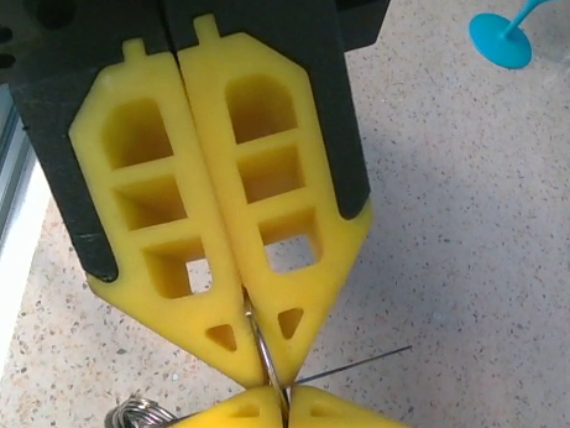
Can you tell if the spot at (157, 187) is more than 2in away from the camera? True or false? true
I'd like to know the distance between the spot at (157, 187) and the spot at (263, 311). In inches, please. Somewhere around 1.2in.
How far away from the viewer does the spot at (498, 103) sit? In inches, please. It's roughly 18.7in from the lens.
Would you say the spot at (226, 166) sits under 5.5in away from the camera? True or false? true
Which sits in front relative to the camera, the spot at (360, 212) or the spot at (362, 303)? the spot at (360, 212)
